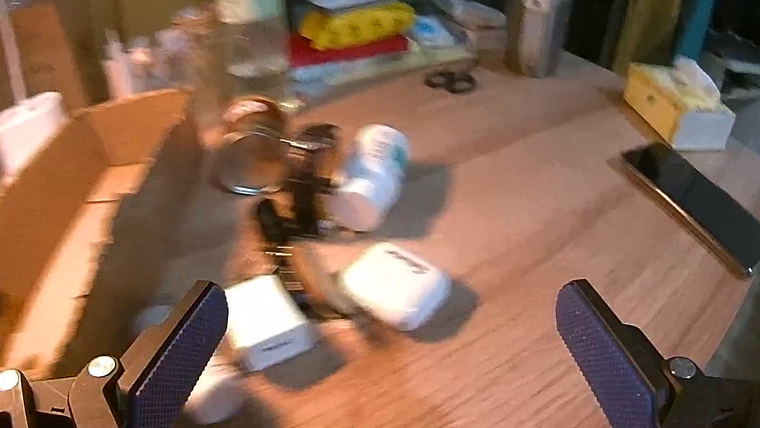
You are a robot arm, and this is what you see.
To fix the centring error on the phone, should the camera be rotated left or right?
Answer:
Right.
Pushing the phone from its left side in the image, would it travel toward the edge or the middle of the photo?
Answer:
The edge.
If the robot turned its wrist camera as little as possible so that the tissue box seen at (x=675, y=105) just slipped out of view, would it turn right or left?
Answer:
Left.
